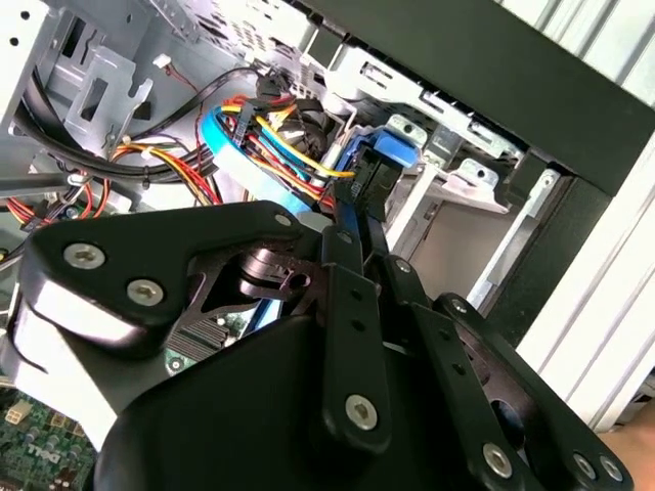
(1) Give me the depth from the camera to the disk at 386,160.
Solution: I'd say 17.1 cm.
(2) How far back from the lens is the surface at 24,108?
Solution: Roughly 19.3 cm.
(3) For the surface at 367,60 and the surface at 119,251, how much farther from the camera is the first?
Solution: Roughly 7.7 cm.
